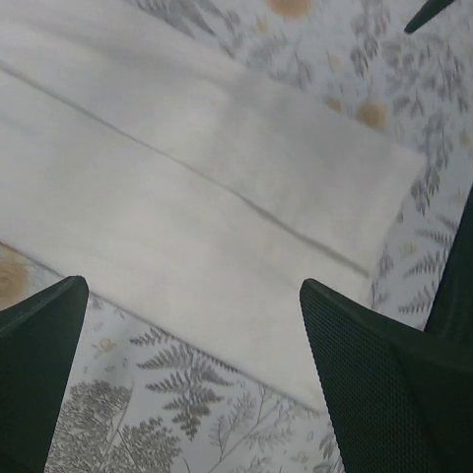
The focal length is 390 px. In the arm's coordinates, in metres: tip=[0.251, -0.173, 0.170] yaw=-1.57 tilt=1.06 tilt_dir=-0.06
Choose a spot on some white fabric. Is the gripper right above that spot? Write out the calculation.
White fabric: at (74, 191)
Going straight down, the gripper lands at: (170, 298)
Error right in the picture ≈ -0.081 m
Error up in the picture ≈ 0.086 m
Picture right, in the arm's axes = (cos(yaw), sin(yaw)) = (cos(-1.57), sin(-1.57)) = (0.001, -1.000)
Picture up, in the arm's axes = (-sin(yaw), cos(yaw)) = (1.000, 0.001)
Move = error right × picture right + error up × picture up = -0.081 × (0.001, -1.000) + 0.086 × (1.000, 0.001) = (0.086, 0.081) m
Goal = tip + move = (0.251, -0.173) + (0.086, 0.081) = (0.337, -0.092) m
Distance to move = √(0.086² + 0.081²) = 0.118 m
Lined up (within 0.02 m)? 0.118 ≥ 0.02, so no
